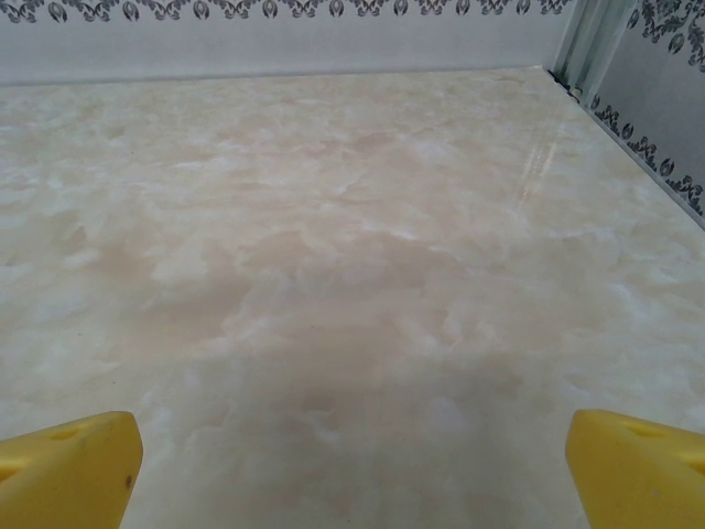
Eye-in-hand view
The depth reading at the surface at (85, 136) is 31.2 cm.
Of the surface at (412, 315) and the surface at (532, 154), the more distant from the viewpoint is the surface at (532, 154).
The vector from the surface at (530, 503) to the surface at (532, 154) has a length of 24.1 cm.
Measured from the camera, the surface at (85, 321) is 20.2 cm away.
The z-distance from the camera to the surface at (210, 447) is 16.4 cm.
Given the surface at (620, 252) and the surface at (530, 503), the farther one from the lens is the surface at (620, 252).
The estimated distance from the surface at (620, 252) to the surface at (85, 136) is 36.5 cm.
